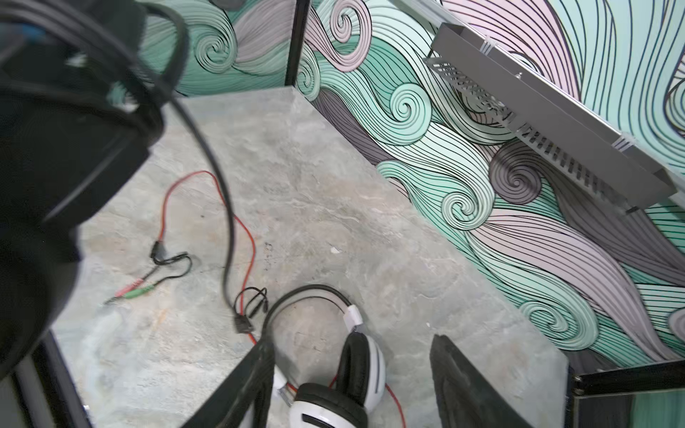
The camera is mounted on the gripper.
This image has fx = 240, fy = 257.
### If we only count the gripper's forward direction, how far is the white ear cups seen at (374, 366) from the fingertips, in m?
0.144 metres.

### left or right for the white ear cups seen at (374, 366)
Right.

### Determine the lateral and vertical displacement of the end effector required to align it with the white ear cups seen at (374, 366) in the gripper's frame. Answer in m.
Right by 0.033 metres / down by 0.242 metres.

